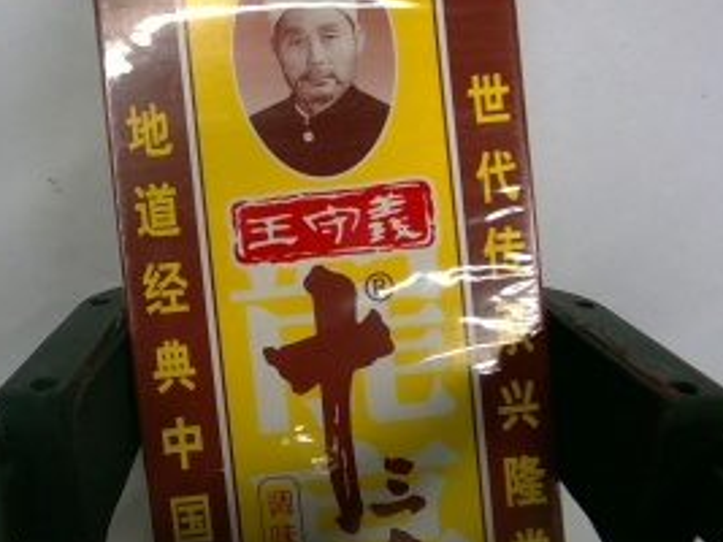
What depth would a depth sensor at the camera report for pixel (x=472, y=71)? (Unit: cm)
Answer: 7.9
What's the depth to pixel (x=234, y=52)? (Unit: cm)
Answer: 7.4
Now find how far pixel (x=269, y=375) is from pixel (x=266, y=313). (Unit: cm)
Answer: 0.8
